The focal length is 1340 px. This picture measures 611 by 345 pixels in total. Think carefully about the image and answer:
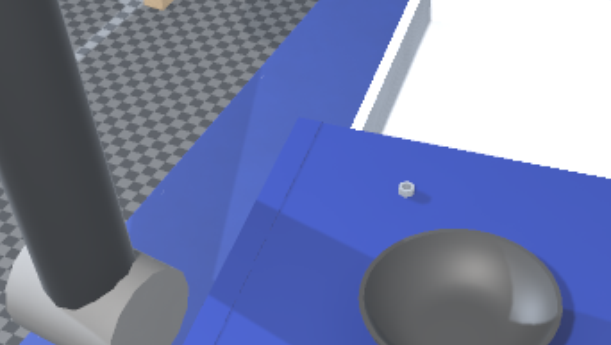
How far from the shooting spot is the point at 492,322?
0.791 meters

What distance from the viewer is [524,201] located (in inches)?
34.56

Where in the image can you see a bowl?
[460, 304]

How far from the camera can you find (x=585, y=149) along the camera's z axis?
1036mm

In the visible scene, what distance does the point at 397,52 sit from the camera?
1058mm

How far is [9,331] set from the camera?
2.492 m

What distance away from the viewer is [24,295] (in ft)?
3.380
